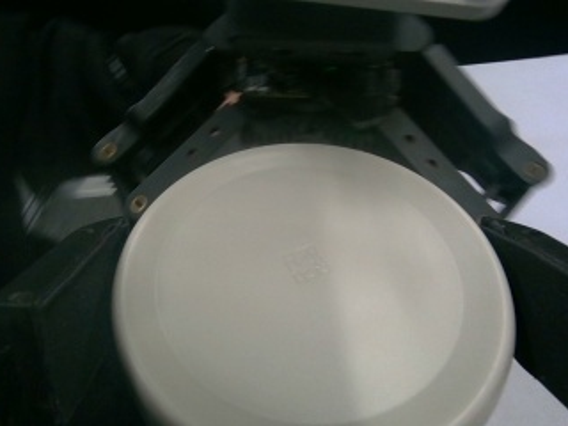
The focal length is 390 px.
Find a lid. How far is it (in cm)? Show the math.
Position in the image: (315, 302)
Opposite edges: (116, 284), (506, 284)
Size in pixels = 506 - 116 = 390 px
Physical size ≈ 7.4 cm
Depth = focal length · physical size / size in pixels = 390 · 7.4 / 390 = 7.4 cm
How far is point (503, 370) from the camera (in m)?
0.063
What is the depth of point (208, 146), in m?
0.122
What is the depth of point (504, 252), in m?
0.080
